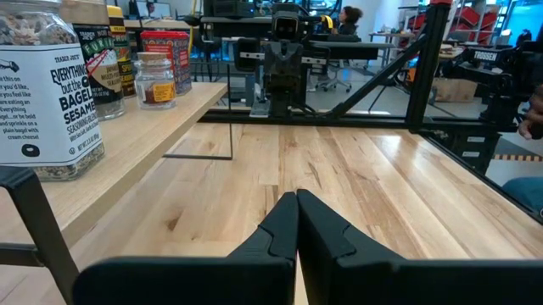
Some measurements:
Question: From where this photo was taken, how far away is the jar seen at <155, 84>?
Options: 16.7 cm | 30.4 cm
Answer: 30.4 cm

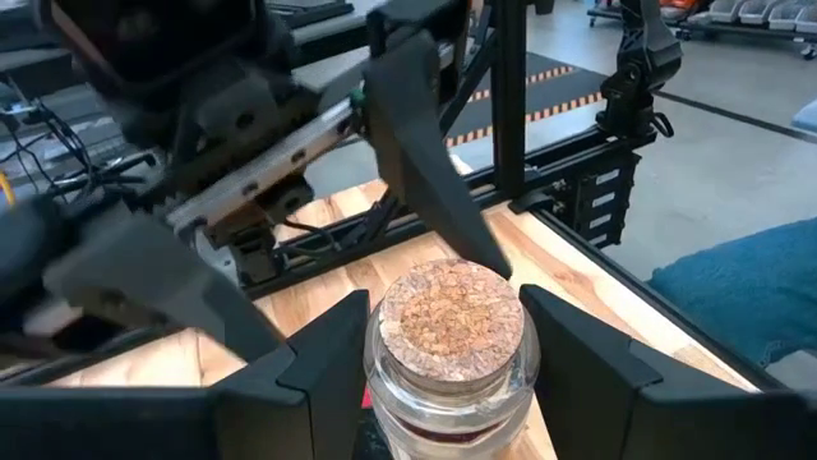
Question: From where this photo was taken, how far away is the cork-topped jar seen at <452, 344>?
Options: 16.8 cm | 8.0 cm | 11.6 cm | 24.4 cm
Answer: 8.0 cm

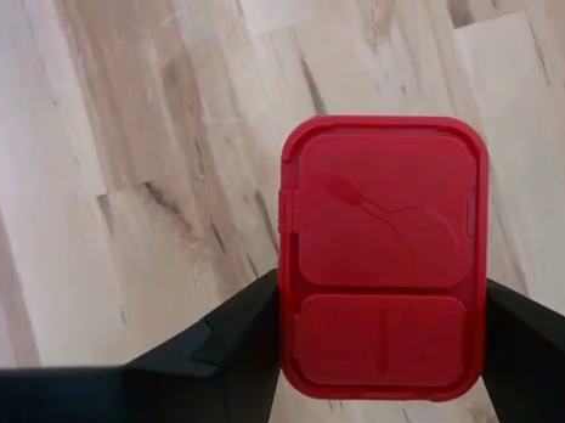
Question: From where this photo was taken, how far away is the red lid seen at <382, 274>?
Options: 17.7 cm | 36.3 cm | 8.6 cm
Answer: 8.6 cm

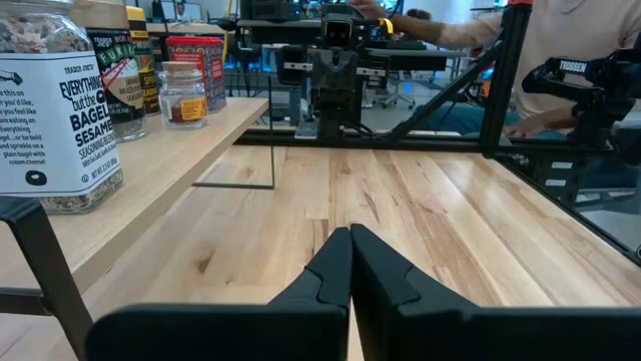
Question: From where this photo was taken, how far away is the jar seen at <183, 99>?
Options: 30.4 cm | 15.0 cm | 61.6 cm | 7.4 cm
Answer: 30.4 cm

